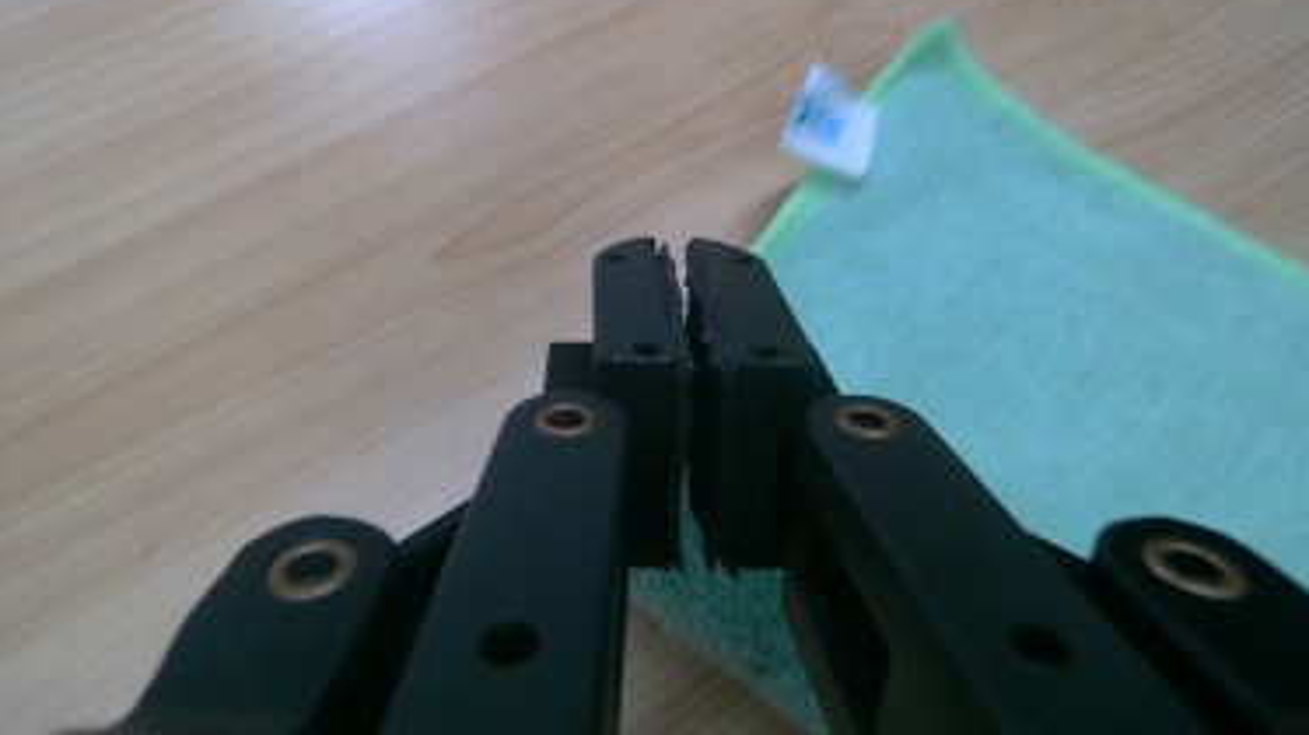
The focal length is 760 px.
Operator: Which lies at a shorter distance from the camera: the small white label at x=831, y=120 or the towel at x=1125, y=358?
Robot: The towel, I think.
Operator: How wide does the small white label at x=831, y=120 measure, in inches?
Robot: 0.9 in
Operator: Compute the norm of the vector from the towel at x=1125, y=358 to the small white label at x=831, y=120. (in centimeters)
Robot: roughly 9.5 cm
